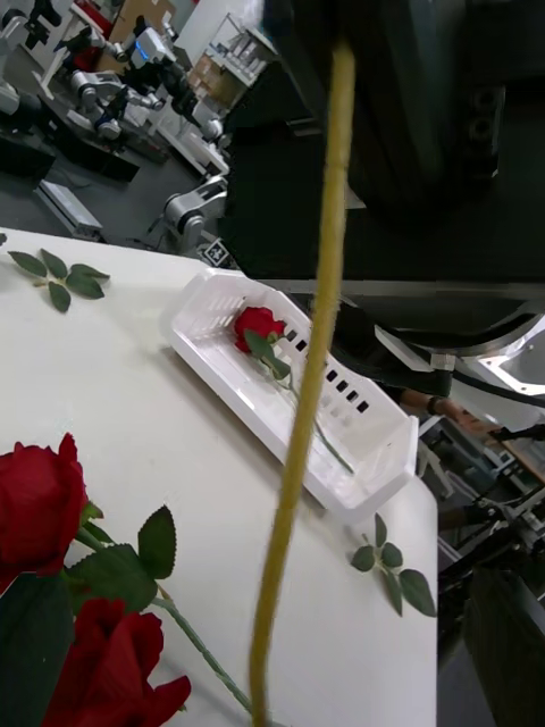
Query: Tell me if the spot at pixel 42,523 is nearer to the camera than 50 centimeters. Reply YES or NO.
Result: YES
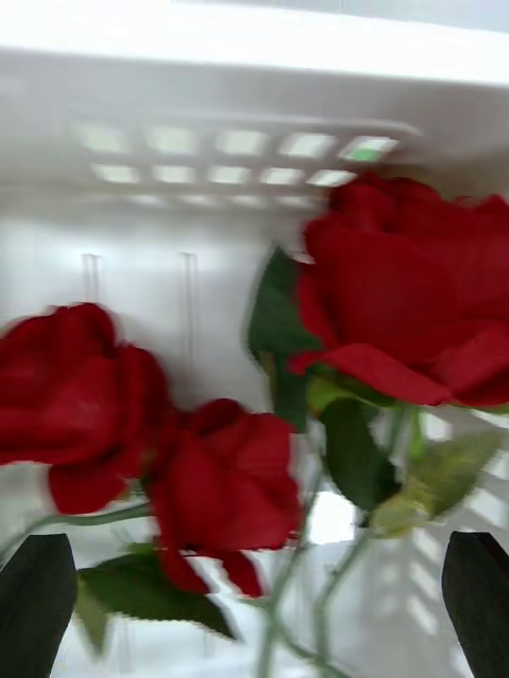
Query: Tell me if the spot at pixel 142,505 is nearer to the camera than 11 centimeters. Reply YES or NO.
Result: NO
